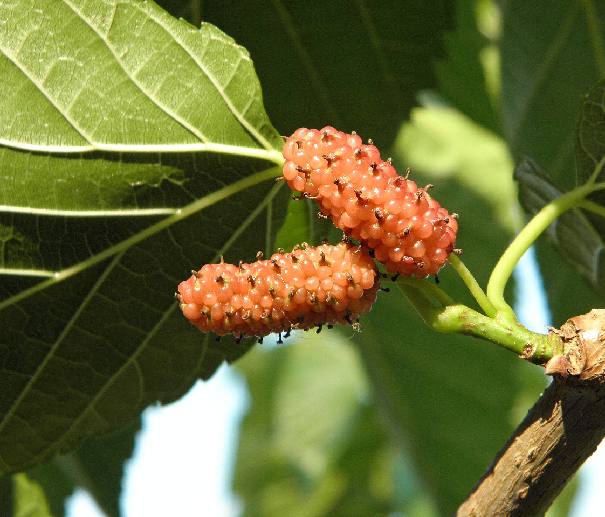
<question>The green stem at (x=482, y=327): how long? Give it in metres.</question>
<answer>0.022 metres end to end.</answer>
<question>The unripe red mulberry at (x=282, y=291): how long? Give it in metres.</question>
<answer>0.025 metres end to end.</answer>
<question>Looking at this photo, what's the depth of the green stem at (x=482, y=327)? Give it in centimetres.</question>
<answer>Approximately 12.0 centimetres.</answer>
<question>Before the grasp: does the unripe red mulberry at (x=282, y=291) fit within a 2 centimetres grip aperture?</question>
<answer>yes</answer>
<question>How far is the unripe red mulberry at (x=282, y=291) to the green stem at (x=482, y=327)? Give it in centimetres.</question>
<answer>approx 2.6 centimetres</answer>
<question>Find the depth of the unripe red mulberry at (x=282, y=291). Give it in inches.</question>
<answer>I'd say 4.7 inches.</answer>
